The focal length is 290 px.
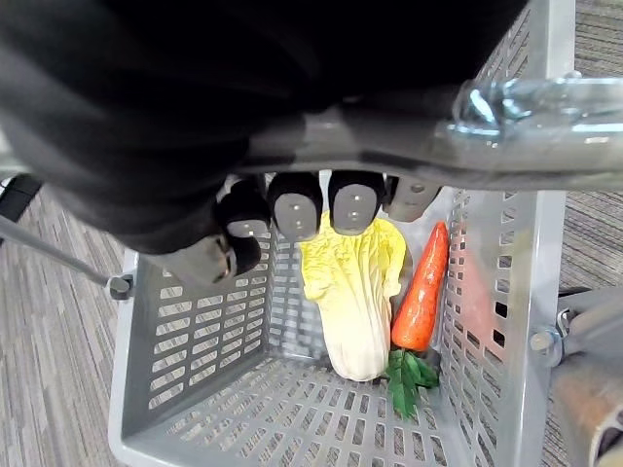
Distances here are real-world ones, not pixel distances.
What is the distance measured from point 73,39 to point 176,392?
30.1cm

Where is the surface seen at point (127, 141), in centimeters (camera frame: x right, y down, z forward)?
(-2.8, -1.7, 4.7)

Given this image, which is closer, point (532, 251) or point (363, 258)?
point (532, 251)

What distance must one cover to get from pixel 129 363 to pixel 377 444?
0.203 m

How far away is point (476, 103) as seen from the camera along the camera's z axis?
0.056 meters

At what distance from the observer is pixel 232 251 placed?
0.099 meters

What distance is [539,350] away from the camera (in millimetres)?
135

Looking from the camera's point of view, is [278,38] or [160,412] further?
[160,412]

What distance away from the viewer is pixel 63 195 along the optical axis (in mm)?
55

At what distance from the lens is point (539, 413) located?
139 mm

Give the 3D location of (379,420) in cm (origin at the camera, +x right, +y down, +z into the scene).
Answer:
(6.5, 15.2, 25.4)

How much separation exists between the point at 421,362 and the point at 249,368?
188mm

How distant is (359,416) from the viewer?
259mm

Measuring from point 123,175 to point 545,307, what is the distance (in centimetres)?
17.4

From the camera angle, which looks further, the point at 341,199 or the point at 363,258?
the point at 363,258

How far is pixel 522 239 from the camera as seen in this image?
15.3cm

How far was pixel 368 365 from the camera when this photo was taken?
0.297 m

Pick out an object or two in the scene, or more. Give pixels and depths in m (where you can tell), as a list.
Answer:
- pale yellow-green napa cabbage (352, 292): 0.309 m
- grey plastic mesh basket (174, 321)
